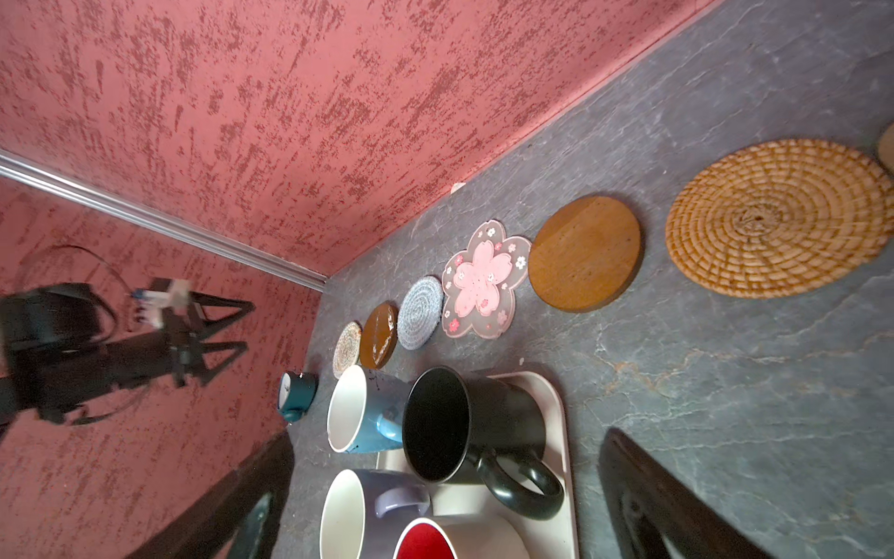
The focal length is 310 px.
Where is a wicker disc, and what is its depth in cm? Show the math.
Position in the image: (779, 218)
Endpoints: (779, 139), (779, 297)
Size in the image = 297 − 139 = 158 px
Real size ≈ 10.6 cm
Depth = focal length × real size / size in the image = 310 × 10.6 / 158 = 20.8 cm
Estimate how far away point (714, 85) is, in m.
0.268
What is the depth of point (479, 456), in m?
0.219
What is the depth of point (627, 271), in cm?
26.0
